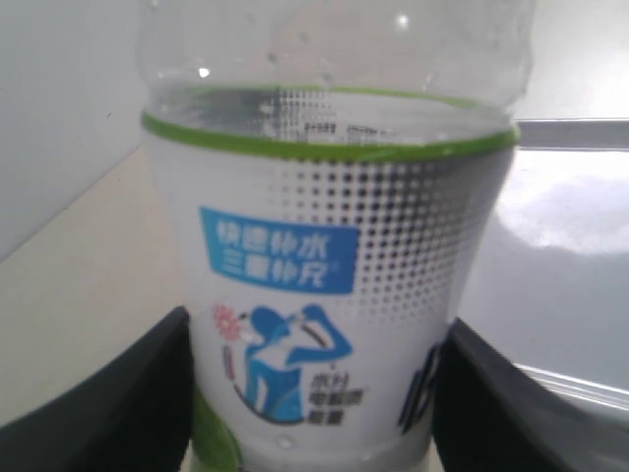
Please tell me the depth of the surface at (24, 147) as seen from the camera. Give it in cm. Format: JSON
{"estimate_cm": 40}
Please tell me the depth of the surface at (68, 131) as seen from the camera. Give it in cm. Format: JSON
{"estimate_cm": 44}
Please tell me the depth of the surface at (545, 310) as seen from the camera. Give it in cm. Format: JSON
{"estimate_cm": 22}
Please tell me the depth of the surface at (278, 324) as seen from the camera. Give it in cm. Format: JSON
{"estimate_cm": 8}
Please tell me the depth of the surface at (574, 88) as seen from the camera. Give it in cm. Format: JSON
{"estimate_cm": 35}
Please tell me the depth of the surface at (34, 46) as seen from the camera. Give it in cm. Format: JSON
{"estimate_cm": 40}
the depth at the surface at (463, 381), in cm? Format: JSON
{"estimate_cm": 10}
